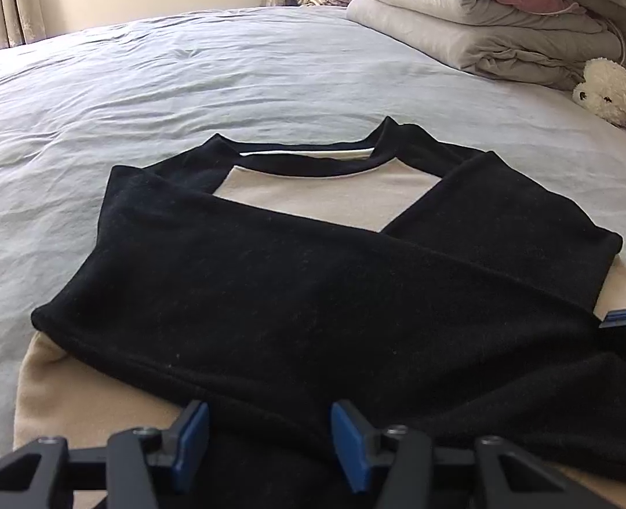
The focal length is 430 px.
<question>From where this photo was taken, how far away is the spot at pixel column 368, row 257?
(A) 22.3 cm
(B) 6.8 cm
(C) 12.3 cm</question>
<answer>A</answer>
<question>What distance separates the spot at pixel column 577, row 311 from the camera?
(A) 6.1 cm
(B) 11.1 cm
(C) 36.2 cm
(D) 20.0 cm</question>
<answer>D</answer>
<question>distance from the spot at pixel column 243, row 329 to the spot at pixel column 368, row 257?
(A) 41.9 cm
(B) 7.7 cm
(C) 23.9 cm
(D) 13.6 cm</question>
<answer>B</answer>
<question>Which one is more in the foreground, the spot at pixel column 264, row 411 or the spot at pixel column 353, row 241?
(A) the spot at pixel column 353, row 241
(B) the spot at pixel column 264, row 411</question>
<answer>B</answer>
